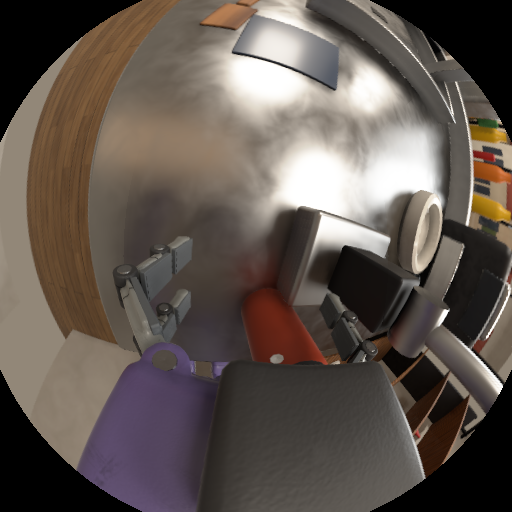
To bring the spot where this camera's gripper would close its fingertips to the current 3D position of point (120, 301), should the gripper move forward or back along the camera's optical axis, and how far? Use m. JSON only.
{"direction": "back", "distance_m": 0.083}

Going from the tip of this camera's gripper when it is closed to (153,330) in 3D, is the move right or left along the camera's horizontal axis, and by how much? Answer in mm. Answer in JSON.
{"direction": "left", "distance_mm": 38}

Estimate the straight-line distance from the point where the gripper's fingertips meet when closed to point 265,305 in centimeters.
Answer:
9.0

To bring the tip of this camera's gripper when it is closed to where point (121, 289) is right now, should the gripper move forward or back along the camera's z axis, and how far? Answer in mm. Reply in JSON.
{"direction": "back", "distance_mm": 87}

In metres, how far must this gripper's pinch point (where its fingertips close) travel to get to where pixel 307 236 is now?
0.094

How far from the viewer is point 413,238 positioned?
26.4cm

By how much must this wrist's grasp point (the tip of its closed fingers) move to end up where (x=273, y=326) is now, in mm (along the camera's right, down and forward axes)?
(19, 55, 43)

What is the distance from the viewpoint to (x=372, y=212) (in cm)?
27.0

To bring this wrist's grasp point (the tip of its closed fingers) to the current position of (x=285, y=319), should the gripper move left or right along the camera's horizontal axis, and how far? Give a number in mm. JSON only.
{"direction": "right", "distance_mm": 35}

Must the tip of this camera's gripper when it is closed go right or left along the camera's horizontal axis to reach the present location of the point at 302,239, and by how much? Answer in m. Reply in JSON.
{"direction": "right", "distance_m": 0.057}

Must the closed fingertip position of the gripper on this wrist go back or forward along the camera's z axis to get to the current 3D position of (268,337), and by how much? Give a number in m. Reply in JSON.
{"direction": "forward", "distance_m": 0.031}

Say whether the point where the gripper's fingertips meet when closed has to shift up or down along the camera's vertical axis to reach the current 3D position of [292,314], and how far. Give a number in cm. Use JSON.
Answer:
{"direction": "down", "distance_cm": 4.9}

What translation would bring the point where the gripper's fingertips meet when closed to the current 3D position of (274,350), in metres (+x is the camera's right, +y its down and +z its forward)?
(0.018, 0.072, 0.012)

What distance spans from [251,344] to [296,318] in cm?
7.0

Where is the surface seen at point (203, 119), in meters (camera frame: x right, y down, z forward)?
(-0.068, -0.176, 0.161)

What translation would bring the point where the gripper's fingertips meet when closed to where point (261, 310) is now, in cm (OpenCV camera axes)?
(0.5, 4.4, 7.5)

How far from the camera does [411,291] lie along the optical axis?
121mm

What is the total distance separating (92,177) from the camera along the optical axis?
0.144m

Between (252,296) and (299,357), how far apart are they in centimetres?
13.1
